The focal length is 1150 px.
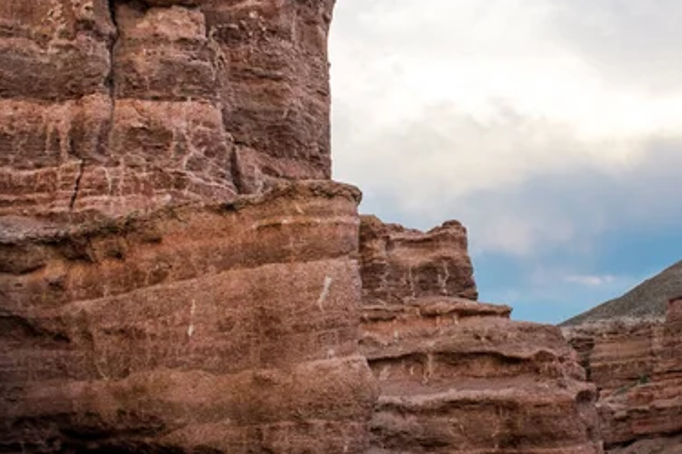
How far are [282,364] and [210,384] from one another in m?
1.34

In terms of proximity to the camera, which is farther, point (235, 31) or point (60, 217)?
point (235, 31)

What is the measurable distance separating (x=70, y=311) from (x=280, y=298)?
4152mm

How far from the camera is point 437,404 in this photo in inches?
934

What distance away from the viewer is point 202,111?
23656 millimetres

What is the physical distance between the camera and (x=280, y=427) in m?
15.6

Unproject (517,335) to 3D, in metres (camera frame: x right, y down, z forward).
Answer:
(3.81, 2.34, 24.84)

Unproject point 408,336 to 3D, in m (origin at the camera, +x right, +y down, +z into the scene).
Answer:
(1.54, 2.51, 26.36)

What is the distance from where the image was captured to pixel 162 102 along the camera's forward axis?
76.7 feet

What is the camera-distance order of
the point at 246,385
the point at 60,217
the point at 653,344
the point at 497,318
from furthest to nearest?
1. the point at 653,344
2. the point at 497,318
3. the point at 60,217
4. the point at 246,385

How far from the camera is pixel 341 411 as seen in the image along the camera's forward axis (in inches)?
614

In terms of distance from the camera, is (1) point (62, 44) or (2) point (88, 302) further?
(1) point (62, 44)

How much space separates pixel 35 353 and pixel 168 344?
8.53ft

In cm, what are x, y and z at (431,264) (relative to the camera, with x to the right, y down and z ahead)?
(294, 120, 3723)

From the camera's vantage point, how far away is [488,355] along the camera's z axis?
24582 millimetres

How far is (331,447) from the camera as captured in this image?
1549 centimetres

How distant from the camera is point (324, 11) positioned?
2915cm

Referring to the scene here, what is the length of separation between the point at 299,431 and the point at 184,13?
38.3 feet

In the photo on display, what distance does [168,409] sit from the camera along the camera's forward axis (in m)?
16.9

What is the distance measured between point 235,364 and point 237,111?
11129 mm

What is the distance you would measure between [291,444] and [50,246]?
19.3ft

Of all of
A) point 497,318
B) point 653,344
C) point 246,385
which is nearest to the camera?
point 246,385

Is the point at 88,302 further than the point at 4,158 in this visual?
No
